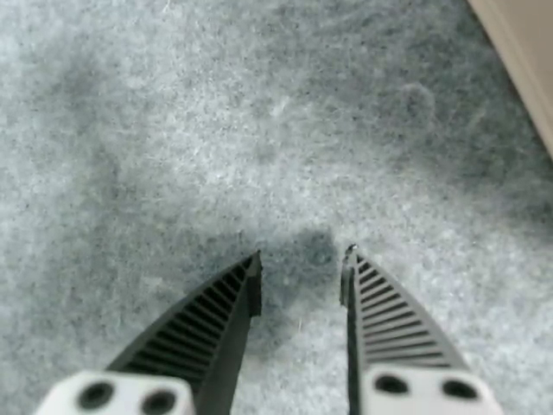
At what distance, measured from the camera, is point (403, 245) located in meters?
0.127

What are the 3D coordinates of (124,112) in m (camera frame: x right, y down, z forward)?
(-0.058, -0.036, 0.150)

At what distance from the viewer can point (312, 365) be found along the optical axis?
0.426ft

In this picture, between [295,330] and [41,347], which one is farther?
[41,347]

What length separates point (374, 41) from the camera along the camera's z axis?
0.133 metres

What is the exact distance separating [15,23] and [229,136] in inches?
4.20

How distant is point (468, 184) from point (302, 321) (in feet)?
0.228

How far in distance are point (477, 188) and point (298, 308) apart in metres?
0.069

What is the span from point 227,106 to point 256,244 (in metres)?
0.051

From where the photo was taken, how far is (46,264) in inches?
6.05

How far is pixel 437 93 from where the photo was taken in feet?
0.418

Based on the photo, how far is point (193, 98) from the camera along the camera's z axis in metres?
0.145

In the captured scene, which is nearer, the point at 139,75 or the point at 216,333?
the point at 216,333

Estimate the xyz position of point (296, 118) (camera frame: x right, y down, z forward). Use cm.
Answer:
(0.7, -3.1, 13.6)

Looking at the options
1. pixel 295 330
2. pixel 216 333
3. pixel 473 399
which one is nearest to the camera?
pixel 473 399

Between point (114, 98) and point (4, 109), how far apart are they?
0.051m

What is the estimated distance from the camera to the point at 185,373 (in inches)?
3.19

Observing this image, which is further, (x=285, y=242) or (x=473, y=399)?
(x=285, y=242)

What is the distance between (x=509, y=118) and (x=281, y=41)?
80 mm

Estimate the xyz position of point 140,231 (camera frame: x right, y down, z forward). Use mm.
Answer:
(-50, 9, 144)

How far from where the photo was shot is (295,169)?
13.5 cm

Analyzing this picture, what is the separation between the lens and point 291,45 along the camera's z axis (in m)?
0.139

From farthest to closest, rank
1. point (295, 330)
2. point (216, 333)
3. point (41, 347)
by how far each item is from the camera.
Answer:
1. point (41, 347)
2. point (295, 330)
3. point (216, 333)
